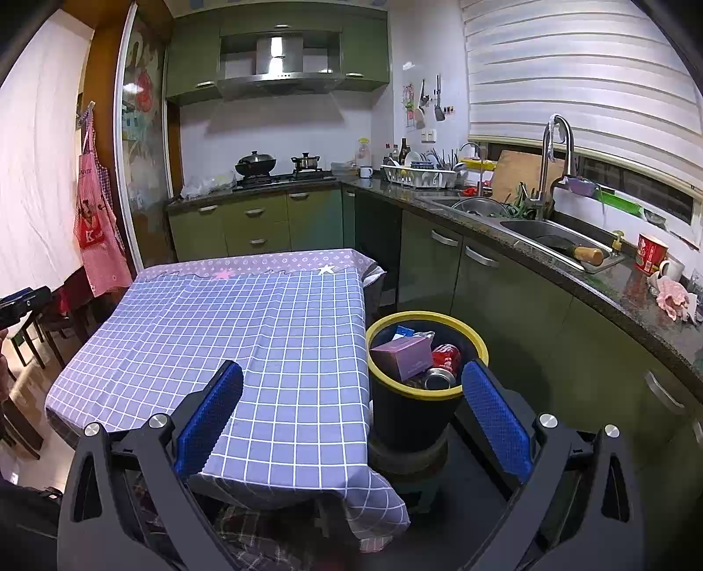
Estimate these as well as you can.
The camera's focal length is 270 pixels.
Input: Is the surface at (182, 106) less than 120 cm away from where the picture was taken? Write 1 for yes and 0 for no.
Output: 0
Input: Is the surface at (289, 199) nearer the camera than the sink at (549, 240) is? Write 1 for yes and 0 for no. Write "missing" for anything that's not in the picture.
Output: 0
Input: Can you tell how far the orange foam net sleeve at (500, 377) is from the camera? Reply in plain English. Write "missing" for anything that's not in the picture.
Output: missing
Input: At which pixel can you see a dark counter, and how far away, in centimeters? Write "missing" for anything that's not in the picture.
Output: (571, 272), 44.0 cm
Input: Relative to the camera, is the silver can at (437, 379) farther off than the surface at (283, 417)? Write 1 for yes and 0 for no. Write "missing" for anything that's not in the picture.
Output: 1
